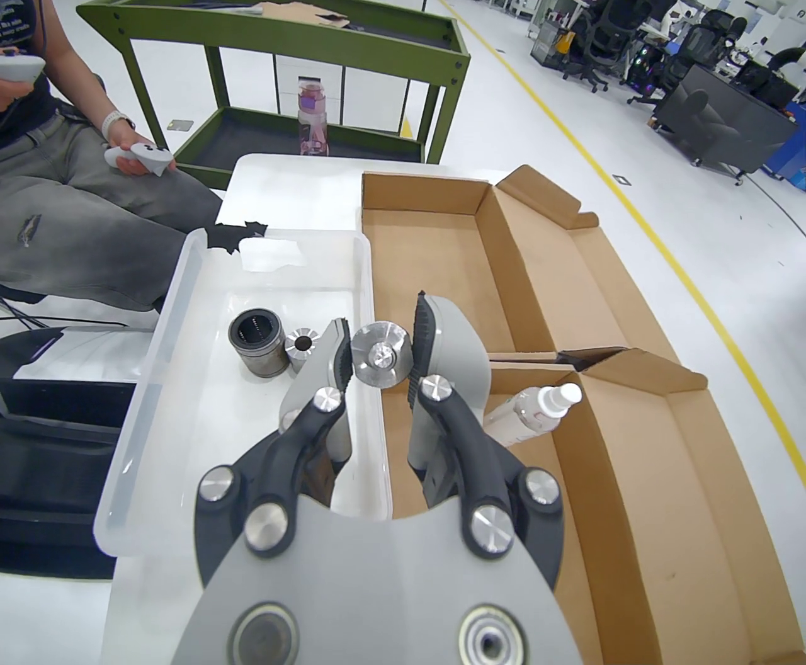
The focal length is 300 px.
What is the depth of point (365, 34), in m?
0.493
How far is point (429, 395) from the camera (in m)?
0.087
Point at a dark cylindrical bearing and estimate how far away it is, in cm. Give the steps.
Location: (255, 331)
Opposite edges: (250, 309), (267, 377)
Span in the image = sqrt((267 - 250)**2 + (377 - 309)**2) = 70 px
Physical span ~ 7.8 cm
Distance = focal length * physical span / span in the image = 300 * 7.8 / 70 = 33.4 cm
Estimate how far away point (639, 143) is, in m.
2.526
